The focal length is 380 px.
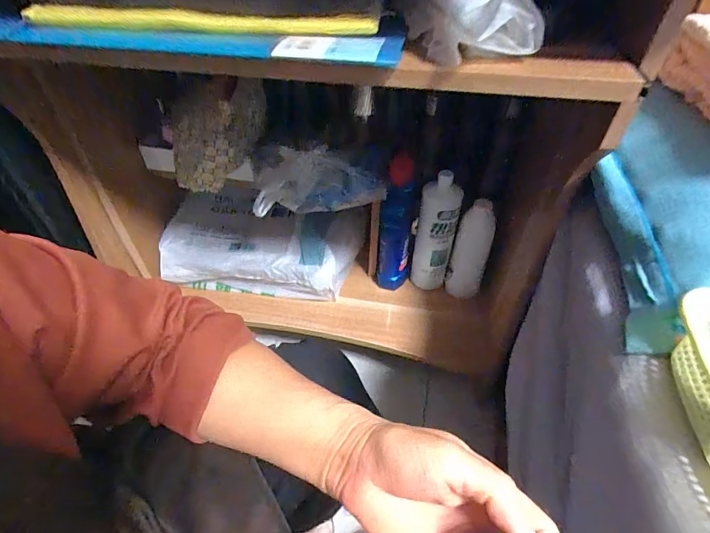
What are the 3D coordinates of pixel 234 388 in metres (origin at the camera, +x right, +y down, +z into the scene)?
(-0.084, 0.085, 0.268)

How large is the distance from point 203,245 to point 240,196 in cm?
13.2

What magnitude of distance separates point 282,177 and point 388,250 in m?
0.267

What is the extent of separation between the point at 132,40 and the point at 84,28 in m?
0.051

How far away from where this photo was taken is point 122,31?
36.8 cm

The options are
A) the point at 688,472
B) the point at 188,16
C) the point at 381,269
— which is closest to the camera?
the point at 688,472

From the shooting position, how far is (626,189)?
1.258ft

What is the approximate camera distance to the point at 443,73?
12.63 inches

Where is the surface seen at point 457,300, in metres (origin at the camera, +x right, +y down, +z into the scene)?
(0.214, 0.072, 0.801)

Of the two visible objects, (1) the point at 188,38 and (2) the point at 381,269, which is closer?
(1) the point at 188,38

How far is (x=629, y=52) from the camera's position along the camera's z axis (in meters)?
0.333

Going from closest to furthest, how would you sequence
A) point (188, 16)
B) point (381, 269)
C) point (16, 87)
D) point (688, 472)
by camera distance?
1. point (688, 472)
2. point (188, 16)
3. point (16, 87)
4. point (381, 269)

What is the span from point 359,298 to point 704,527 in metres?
0.642

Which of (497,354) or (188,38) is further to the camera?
(497,354)

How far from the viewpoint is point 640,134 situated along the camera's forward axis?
0.411 m

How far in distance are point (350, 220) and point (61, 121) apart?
0.519 meters

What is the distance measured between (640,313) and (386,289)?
1.789ft

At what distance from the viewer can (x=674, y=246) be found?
1.095 ft

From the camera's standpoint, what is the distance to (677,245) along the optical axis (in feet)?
1.089

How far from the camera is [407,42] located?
36.5 cm

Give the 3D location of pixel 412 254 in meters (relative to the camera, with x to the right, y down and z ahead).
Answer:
(0.120, -0.025, 0.801)

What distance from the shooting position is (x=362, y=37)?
342 mm

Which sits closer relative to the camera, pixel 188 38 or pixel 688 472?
pixel 688 472
